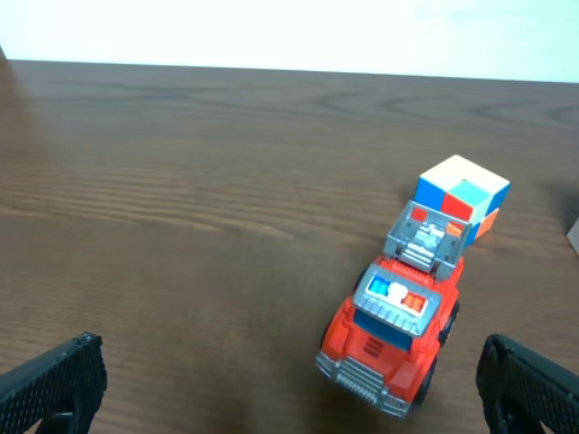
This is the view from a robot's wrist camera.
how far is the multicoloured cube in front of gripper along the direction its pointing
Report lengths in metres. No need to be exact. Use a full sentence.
Measured along the approach axis, the fingertips are short of the multicoloured cube by 0.20 meters.
